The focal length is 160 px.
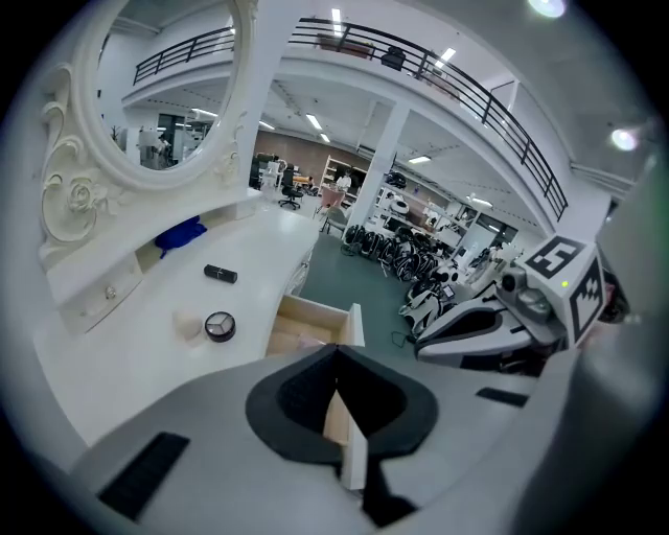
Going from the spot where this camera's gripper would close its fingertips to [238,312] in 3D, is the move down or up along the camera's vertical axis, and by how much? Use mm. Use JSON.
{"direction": "down", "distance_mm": 31}

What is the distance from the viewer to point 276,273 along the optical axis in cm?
38.9

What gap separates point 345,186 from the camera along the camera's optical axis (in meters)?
4.320

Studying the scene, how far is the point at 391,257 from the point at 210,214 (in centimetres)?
238.5

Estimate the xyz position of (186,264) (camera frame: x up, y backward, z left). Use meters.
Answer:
(0.007, -0.298, 0.350)

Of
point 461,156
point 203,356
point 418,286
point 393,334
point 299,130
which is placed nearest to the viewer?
point 203,356

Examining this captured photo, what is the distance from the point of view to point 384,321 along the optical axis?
1.485 meters

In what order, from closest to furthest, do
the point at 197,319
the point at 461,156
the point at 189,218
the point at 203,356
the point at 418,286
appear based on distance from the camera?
the point at 203,356 < the point at 197,319 < the point at 189,218 < the point at 418,286 < the point at 461,156

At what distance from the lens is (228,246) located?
1.343 ft

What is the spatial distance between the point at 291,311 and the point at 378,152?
259.7 cm

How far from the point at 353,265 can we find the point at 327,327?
5.816 feet

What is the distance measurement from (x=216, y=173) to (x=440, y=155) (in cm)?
438.9

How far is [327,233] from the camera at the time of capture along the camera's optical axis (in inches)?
117.22

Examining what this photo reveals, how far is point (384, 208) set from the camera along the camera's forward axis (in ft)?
8.509

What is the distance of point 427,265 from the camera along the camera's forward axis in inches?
96.37

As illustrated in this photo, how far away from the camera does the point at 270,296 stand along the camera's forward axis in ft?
1.060

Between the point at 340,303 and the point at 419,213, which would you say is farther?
the point at 419,213

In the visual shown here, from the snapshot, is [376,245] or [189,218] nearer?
[189,218]

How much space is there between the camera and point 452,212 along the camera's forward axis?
2.863m

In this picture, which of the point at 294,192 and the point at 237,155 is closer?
the point at 237,155

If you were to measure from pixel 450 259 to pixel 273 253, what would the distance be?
3491 mm

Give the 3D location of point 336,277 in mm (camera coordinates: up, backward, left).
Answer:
(-115, -1837, -36)

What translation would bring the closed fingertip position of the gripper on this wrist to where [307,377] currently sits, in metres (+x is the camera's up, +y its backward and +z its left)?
(-0.005, 0.037, 0.021)

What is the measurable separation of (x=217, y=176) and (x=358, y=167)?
4926mm

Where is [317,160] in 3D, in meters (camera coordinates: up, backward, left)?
(3.382, -4.401, 0.495)

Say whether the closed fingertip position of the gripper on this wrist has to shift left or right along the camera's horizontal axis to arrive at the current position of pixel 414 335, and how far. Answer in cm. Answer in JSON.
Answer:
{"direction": "right", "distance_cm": 80.5}

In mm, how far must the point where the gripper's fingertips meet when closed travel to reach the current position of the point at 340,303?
1424
